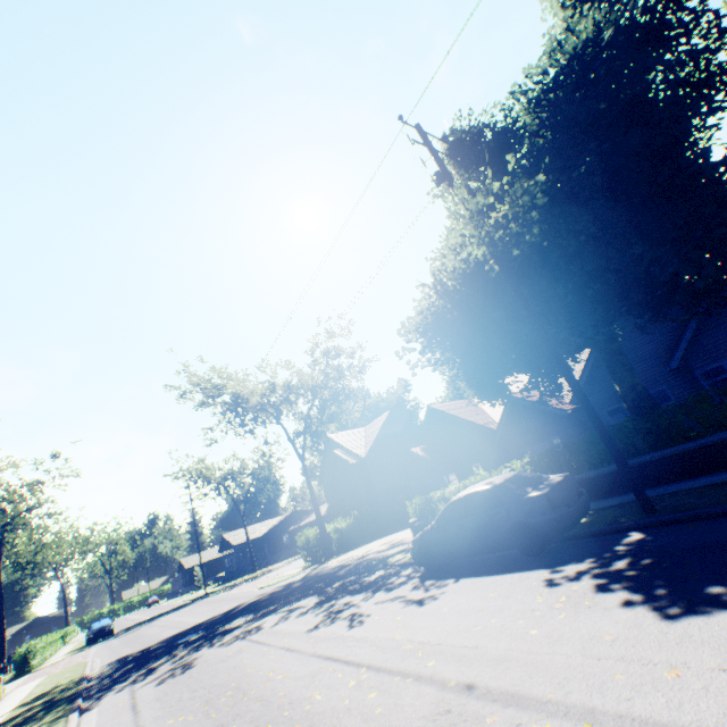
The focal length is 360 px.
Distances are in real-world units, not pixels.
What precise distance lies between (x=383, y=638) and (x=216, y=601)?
2602 centimetres

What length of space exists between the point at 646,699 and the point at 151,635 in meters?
25.8

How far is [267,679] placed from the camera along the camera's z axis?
20.7ft

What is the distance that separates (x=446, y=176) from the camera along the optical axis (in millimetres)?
10625

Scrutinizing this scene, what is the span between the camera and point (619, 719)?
8.81 feet

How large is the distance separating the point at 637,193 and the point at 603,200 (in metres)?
1.07

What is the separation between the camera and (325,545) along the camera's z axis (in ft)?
86.8

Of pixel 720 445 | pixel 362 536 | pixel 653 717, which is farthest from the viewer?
pixel 362 536

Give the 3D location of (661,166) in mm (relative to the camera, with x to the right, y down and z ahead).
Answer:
(6338, -4189, 7727)

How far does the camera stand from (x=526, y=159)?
11672 millimetres

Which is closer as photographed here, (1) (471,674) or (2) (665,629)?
(2) (665,629)

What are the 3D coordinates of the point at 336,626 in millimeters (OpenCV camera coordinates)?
(-587, 5782, 7992)

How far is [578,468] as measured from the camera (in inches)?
472

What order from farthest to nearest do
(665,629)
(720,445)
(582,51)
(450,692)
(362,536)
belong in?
1. (362,536)
2. (582,51)
3. (720,445)
4. (450,692)
5. (665,629)

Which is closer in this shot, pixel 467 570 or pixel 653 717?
pixel 653 717

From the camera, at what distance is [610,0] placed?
30.9 ft

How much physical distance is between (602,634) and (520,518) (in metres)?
4.13

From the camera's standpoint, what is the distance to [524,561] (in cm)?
759

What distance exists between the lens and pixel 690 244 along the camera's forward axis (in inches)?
303

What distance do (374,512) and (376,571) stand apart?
59.6 ft

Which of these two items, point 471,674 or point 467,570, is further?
point 467,570

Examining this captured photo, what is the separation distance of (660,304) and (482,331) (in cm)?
479

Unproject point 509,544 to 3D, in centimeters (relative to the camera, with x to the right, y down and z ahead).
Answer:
(328, 407, 816)
